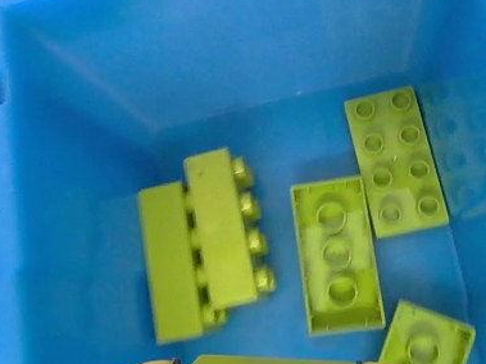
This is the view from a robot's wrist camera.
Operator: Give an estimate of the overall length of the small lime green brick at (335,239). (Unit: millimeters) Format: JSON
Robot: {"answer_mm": 64}
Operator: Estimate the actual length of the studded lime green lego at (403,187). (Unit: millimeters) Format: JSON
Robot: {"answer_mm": 63}
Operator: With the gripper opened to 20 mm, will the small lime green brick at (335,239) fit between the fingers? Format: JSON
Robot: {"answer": false}
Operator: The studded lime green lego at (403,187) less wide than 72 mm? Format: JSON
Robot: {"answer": true}
